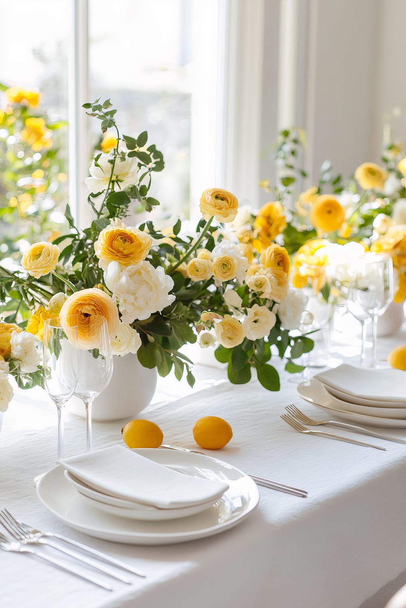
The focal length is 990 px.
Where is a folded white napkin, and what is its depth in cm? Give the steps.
Location: (141, 479)
Edge pixels: (58, 461), (219, 496)
Size in the image = √((219 − 58)² + (496 − 461)²) = 165 px
True size ≈ 21.0 cm
Distance = focal length × true size / size in the image = 990 × 21.0 / 165 = 126.0 cm
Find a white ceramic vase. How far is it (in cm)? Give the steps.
Location: (121, 391)
Edge pixels: (83, 417), (156, 368)
Size in the image = √((156 − 83)² + (417 − 368)²) = 88 px
True size ≈ 14.6 cm
Distance = focal length × true size / size in the image = 990 × 14.6 / 88 = 164.2 cm
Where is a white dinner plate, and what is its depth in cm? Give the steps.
Location: (155, 531)
Edge pixels: (49, 509), (257, 498)
Size in the image = √((257 − 49)² + (509 − 498)²) = 208 px
True size ≈ 26.5 cm
Distance = focal length × true size / size in the image = 990 × 26.5 / 208 = 126.1 cm
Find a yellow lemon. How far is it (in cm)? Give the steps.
Location: (142, 434)
Edge pixels: (121, 431), (163, 436)
Size in the image = √((163 − 121)² + (436 − 431)²) = 42 px
True size ≈ 6.4 cm
Distance = focal length × true size / size in the image = 990 × 6.4 / 42 = 150.9 cm
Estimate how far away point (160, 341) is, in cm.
160.7
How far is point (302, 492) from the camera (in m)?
1.351
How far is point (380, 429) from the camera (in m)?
1.625
